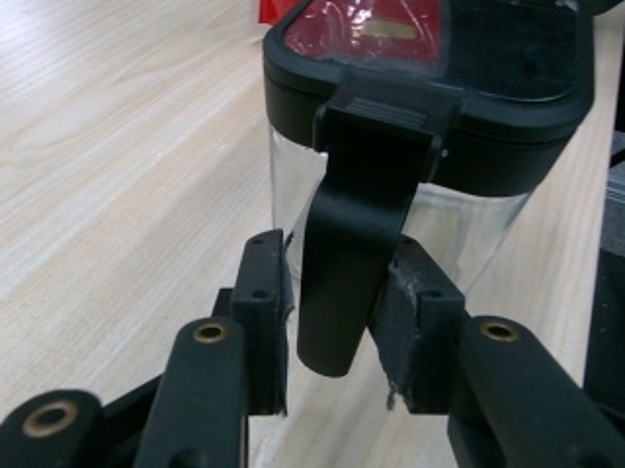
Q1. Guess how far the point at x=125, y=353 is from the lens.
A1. The camera is 5.5 inches from the point at x=125, y=353.

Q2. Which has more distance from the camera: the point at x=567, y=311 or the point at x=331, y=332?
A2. The farther one is the point at x=567, y=311.

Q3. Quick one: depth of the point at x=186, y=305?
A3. Maybe 6.0 inches.

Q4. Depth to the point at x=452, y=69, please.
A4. Around 3.0 inches.

